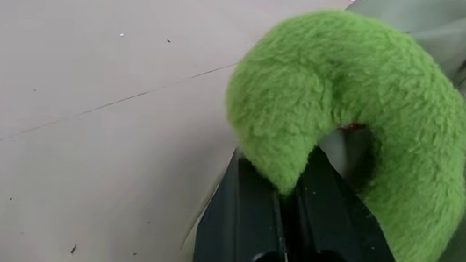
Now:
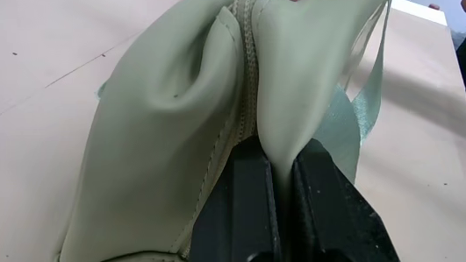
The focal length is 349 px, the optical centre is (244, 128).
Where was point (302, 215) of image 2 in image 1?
on the gripper
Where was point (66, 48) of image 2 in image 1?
[210, 48]
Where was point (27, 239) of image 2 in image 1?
[164, 211]
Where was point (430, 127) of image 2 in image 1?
out of view
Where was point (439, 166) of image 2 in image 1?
out of view
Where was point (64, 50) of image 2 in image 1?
[208, 49]
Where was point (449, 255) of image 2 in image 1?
out of view
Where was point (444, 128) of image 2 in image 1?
out of view
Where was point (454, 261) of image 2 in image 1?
out of view
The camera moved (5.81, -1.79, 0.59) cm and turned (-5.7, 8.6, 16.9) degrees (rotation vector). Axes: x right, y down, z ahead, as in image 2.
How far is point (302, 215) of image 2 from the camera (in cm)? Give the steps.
Match in image 1: it moves with the camera, so can't triangulate
Estimated depth ≈ 6.4 cm
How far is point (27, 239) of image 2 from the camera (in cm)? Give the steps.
Match in image 1: (164, 211)
Lens distortion: small
Corrected for the turn = (164, 211) rotated by (5.7, -8.6, -16.9) degrees = (133, 206)
Disparity in x = 133 − 27 = 106 px
Pixels from centre = 133 − 244 = -111 px
Depth = (focal length × move right − pixels from centre × move ahead) / disparity = (349 × 5.81 − (-111) × 0.59) / 106 = (2027.69 − (-65.49)) / 106 = 2093.18 / 106 = 19.7 cm
